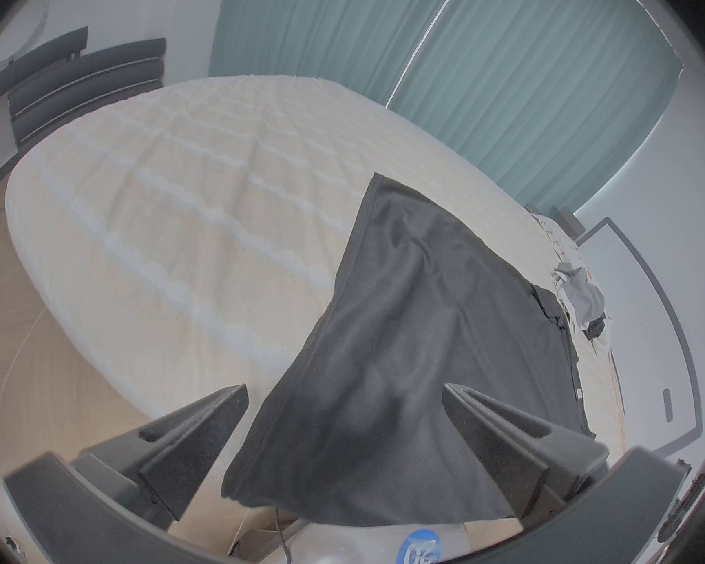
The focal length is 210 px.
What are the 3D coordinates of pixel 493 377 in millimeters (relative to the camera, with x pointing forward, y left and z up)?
(195, -155, -103)

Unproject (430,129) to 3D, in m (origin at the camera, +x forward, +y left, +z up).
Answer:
(1.270, -0.566, 1.082)

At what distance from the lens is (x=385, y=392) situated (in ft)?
0.468

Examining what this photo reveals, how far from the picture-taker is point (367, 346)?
158 millimetres

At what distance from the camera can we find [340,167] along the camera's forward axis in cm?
30.0

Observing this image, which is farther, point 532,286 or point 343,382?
point 532,286

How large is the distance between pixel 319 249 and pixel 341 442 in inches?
6.17

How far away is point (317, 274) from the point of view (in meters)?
0.179

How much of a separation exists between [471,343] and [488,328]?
0.050m

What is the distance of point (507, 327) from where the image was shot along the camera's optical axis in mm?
254

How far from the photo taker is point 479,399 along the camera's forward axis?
72 millimetres

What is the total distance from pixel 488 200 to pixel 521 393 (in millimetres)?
665

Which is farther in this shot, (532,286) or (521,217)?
(521,217)

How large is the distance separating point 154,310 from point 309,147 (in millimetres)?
312

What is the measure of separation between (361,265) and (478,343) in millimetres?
157

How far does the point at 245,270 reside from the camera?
151mm

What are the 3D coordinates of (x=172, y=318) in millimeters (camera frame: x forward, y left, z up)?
(109, 117, -24)

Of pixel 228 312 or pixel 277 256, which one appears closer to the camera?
pixel 228 312

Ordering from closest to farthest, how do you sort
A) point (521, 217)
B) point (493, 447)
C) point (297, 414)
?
point (493, 447) < point (297, 414) < point (521, 217)

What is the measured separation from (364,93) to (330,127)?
4.220ft

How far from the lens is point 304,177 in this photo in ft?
0.815

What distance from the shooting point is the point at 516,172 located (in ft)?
4.133

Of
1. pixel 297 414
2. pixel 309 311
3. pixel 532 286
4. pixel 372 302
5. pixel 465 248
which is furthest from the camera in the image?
pixel 532 286
